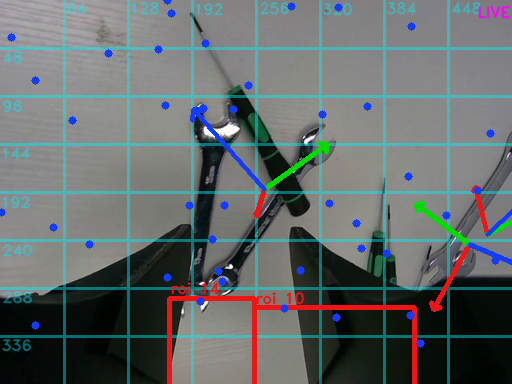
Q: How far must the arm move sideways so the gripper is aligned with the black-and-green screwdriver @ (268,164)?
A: 1.6 cm to the right
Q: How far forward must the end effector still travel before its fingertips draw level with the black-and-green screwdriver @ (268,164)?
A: 6.9 cm
